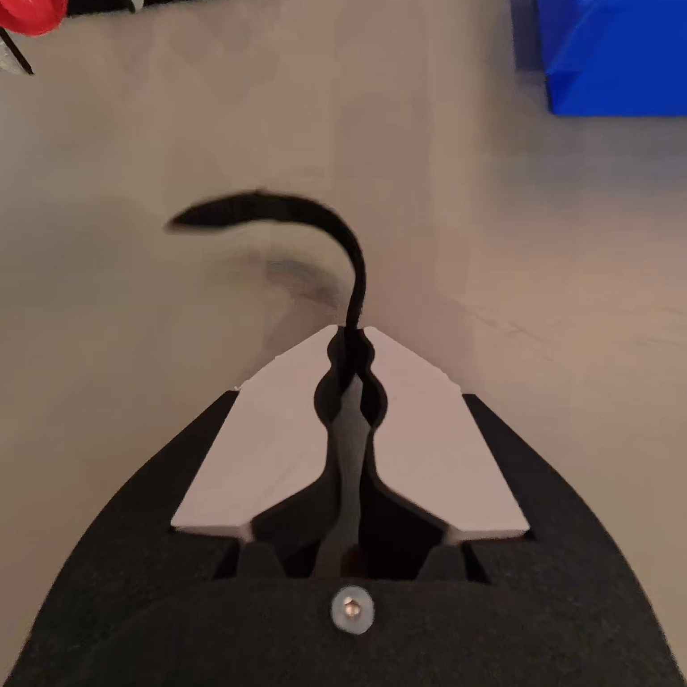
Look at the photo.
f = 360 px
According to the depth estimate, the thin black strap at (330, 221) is 17.5 cm from the camera.
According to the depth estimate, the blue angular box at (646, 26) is 14.1 cm from the camera.
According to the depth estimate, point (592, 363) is 15.8 cm from the camera.
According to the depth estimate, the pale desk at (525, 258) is 17.2 cm from the camera.
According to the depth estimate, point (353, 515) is 14.3 cm from the camera.
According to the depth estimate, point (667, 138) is 18.7 cm from the camera.
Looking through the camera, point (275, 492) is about 6.7 cm away.
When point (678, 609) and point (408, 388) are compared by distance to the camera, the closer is point (408, 388).
